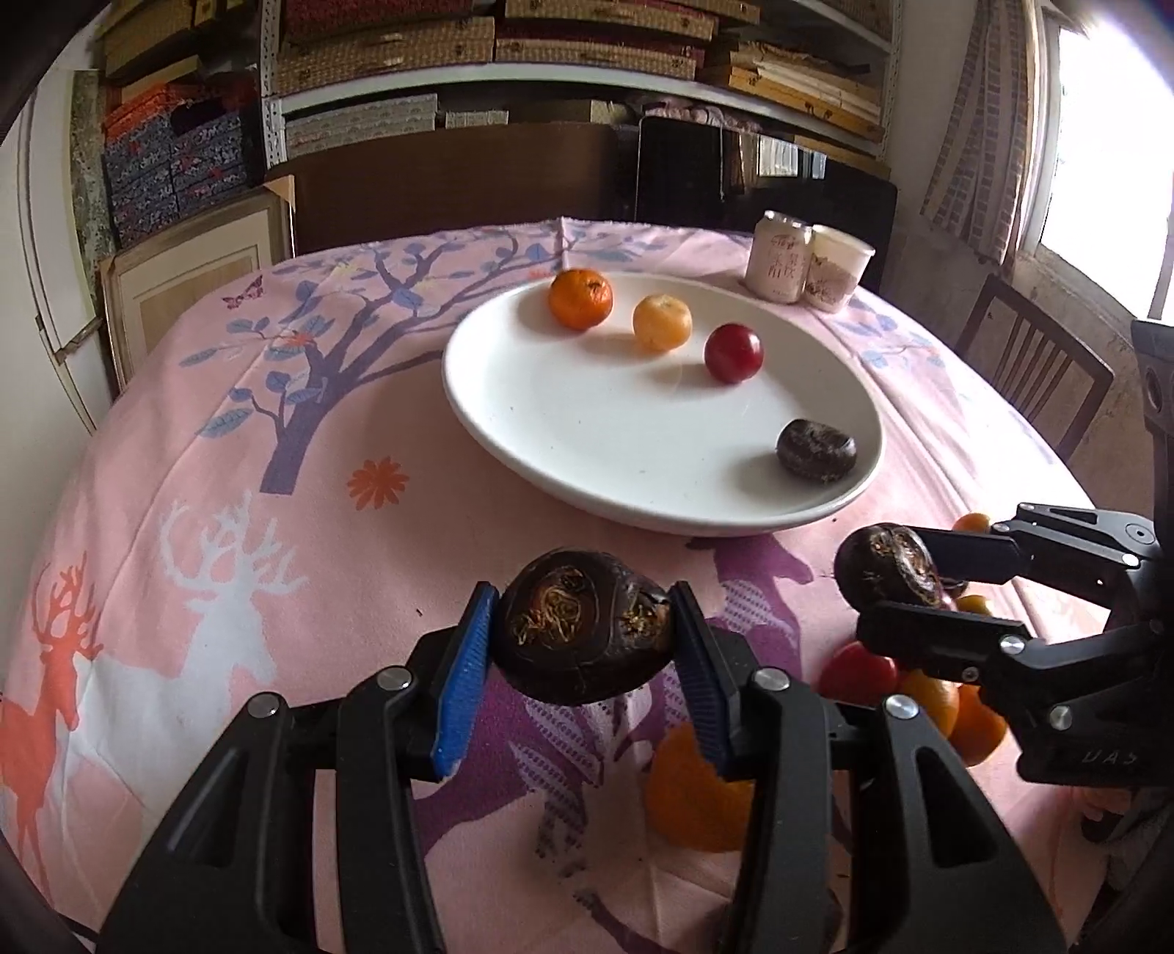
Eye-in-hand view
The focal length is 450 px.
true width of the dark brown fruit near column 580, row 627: 0.044 metres
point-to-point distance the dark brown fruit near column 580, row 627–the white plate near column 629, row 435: 0.145 metres
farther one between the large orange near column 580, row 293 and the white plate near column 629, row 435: the large orange
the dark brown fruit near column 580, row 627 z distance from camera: 0.104 metres
